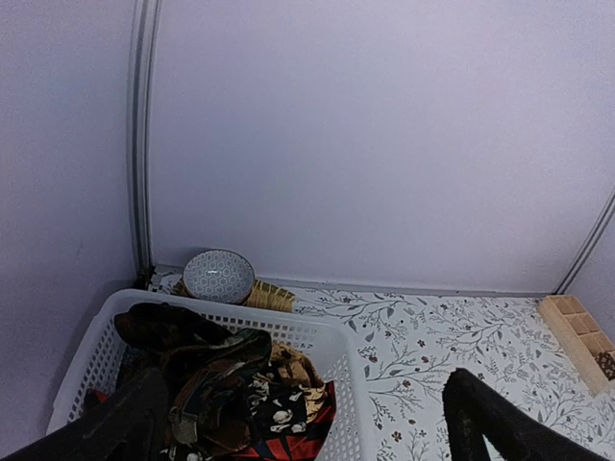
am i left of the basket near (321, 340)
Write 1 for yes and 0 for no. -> 1
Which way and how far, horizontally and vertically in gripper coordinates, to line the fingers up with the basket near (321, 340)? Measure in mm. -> Go 23 millimeters right and 255 millimeters down.
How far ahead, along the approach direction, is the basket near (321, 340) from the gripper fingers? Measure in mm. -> 274 millimeters more.
